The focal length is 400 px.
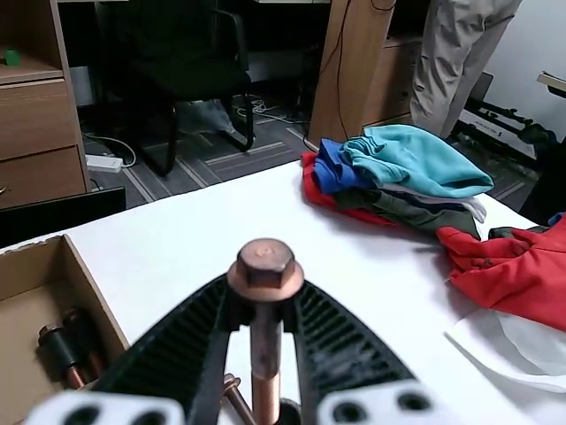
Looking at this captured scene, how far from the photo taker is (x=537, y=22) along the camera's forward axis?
5.938 feet

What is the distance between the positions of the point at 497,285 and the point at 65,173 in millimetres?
1011

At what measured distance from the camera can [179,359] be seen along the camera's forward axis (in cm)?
8.7

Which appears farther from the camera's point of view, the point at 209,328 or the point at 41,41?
the point at 41,41

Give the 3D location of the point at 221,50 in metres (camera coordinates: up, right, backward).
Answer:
(0.633, -0.222, -1.625)

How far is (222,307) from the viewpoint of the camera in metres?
0.103

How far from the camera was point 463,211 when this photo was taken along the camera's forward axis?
48.5cm

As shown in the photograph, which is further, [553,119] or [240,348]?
[553,119]

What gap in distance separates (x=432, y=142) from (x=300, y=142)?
1.363m

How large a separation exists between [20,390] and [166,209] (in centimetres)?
21.2

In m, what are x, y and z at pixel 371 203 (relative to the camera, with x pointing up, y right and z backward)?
(0.005, 0.110, -0.460)

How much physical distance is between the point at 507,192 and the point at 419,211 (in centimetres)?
153.6

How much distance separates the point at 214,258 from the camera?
0.398 meters

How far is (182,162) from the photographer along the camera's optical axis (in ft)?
5.215

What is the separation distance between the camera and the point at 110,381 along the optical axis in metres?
0.078

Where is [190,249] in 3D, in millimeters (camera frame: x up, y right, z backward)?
(-42, -86, -402)

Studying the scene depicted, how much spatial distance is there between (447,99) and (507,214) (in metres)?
1.209

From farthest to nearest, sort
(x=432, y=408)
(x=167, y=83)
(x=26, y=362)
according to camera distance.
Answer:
1. (x=167, y=83)
2. (x=26, y=362)
3. (x=432, y=408)

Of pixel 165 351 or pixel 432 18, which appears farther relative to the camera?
pixel 432 18

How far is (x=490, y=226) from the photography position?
50.7cm

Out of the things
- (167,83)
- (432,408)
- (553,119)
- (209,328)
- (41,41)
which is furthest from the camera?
(553,119)

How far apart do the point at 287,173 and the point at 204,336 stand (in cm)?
43.9

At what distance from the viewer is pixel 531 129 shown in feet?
5.426
